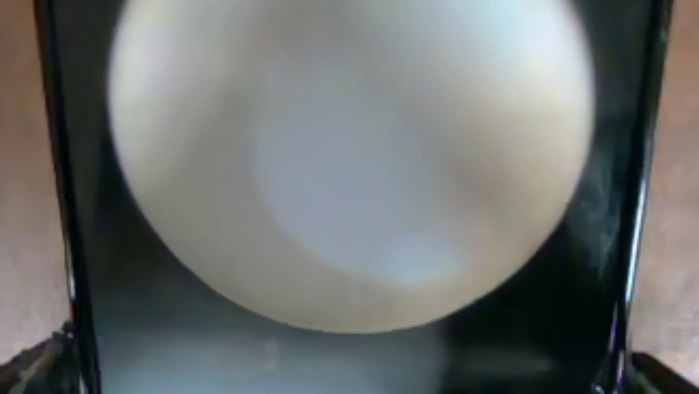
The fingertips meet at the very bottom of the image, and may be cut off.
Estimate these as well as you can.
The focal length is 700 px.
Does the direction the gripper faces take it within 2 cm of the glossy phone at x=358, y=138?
nope
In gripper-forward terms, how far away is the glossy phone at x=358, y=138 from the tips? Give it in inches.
0.3
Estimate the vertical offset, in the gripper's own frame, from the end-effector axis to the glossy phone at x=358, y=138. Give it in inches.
1.3 up
